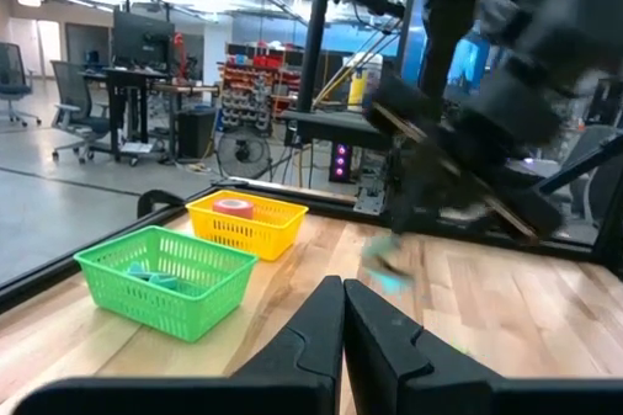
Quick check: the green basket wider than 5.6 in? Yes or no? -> Yes.
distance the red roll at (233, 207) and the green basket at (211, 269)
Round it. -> 7 in.
